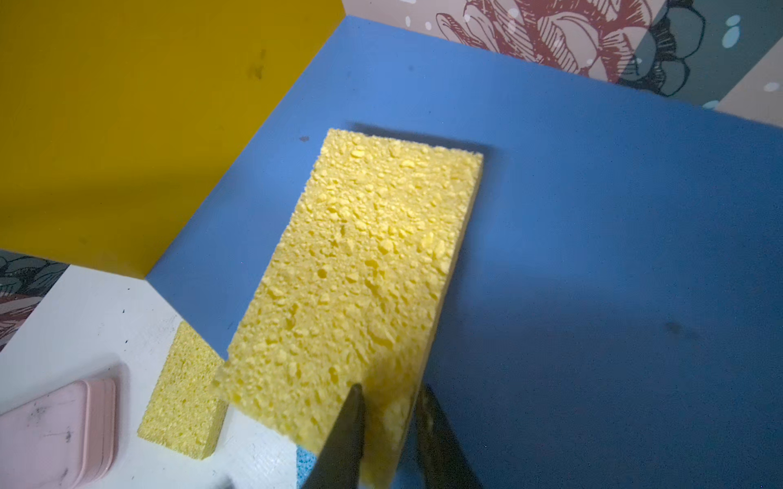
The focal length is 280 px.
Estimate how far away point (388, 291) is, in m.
0.10
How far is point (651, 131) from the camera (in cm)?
12.1
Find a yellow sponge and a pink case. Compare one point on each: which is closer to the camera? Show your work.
Yellow sponge: pixel (341, 318), depth ≈ 10.3 cm
Pink case: pixel (69, 420), depth ≈ 25.9 cm
Depths: 10.3 < 25.9
Closer: yellow sponge
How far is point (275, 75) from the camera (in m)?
0.17
